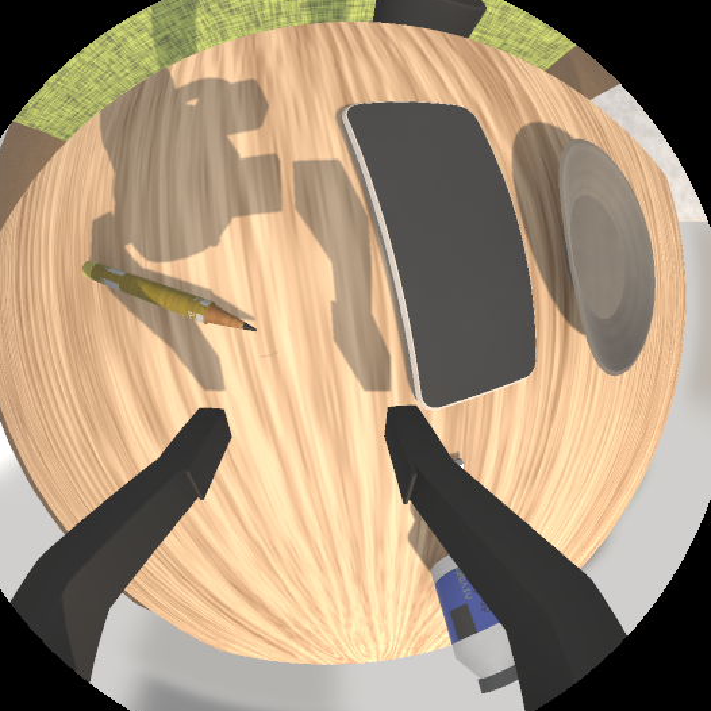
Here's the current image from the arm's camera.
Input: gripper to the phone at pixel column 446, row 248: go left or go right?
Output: right
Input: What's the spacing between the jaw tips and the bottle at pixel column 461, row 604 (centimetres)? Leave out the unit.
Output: 17.6
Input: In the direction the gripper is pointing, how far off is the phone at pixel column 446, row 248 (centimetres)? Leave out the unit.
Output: 1.7
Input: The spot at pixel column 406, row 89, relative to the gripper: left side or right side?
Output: right
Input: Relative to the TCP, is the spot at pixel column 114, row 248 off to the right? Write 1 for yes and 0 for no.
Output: 0
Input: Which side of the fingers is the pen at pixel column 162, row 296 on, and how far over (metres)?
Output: 0.060 left
